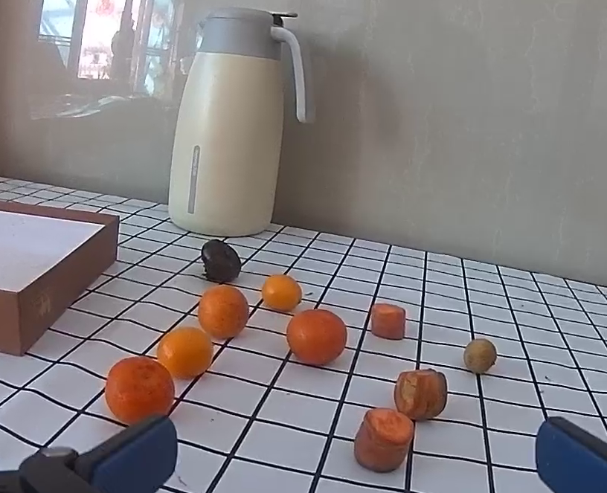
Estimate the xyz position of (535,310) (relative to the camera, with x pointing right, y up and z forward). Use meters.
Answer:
(0.249, -0.067, 0.560)

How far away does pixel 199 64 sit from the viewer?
0.64m

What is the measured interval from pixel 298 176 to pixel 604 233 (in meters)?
0.43

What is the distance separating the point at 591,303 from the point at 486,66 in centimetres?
33.4

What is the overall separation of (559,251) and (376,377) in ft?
1.47

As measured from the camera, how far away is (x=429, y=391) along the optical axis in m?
0.32

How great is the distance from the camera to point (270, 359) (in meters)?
0.39

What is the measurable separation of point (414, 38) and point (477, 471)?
0.58 m

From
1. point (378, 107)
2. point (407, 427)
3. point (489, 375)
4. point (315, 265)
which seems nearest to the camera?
point (407, 427)

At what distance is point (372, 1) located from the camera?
0.70 metres

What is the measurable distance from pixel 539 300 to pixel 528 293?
0.02 meters

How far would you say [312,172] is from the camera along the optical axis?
0.77 m

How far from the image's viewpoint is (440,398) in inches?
12.78

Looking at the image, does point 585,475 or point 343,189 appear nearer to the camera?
point 585,475

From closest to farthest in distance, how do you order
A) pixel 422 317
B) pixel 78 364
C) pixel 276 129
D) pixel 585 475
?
1. pixel 585 475
2. pixel 78 364
3. pixel 422 317
4. pixel 276 129

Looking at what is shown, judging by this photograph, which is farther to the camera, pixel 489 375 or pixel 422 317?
pixel 422 317

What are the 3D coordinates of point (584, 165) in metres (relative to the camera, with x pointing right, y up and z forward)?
(0.373, 0.115, 0.676)

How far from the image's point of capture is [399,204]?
29.43 inches

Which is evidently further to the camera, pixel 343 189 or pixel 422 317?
pixel 343 189

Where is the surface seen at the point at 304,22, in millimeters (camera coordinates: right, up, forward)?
(-3, 307, 722)

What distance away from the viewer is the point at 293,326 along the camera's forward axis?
39.2 centimetres

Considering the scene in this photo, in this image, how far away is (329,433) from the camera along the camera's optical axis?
31.3 cm

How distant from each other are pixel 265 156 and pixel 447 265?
0.849ft
